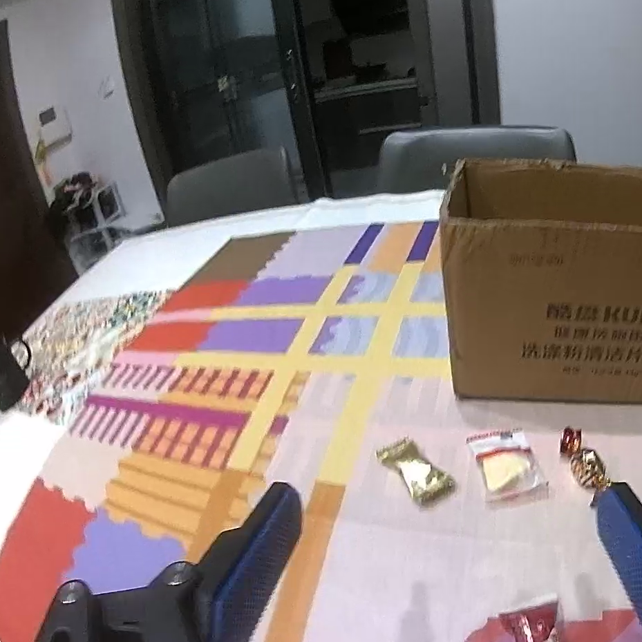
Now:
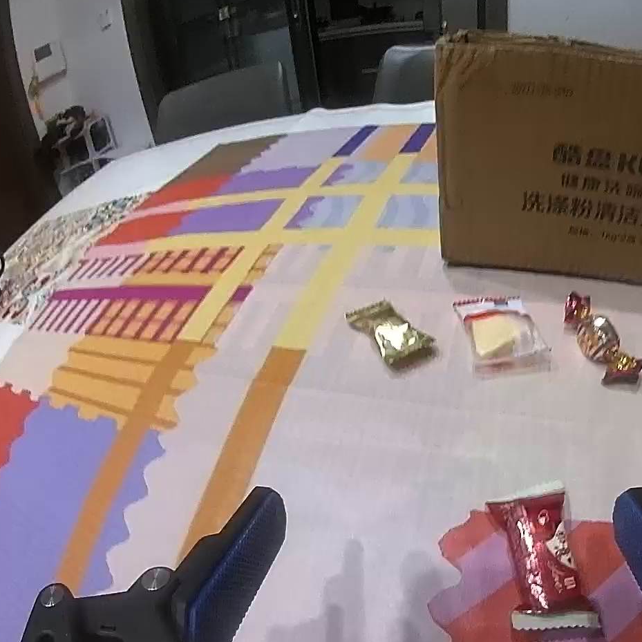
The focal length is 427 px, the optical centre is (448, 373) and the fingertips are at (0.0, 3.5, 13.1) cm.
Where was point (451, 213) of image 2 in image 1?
[461, 361]
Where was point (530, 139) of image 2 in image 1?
[526, 301]
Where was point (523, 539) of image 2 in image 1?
[526, 640]
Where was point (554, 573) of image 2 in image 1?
out of view
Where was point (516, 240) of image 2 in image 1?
[517, 379]
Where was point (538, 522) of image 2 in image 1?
[537, 628]
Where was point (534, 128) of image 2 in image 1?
[530, 293]
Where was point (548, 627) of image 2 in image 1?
out of view
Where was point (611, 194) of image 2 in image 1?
[598, 339]
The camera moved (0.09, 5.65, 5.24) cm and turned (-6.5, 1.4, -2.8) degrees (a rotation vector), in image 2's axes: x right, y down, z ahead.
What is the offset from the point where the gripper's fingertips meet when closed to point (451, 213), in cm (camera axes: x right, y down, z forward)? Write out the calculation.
In image 1: (461, 361)
Lens distortion: too large to triangulate
Depth ≈ 25.3 cm
Right of the camera ≈ 0.2 cm
Down from the camera ≈ -10.0 cm
Offset = (right, down, depth) − fingertips = (0.2, -10.0, 25.3) − (0.0, 3.5, 13.1) = (0.2, -13.5, 12.2) cm
Would closing now pinch that exact spot? no
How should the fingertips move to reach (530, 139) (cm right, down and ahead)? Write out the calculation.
In image 1: (526, 301)
Lens distortion: too large to triangulate
Depth ≈ 20.7 cm
Right of the camera ≈ 4.5 cm
Down from the camera ≈ -12.9 cm
Offset = (right, down, depth) − fingertips = (4.5, -12.9, 20.7) − (0.0, 3.5, 13.1) = (4.5, -16.4, 7.6) cm
Would closing now pinch that exact spot? no
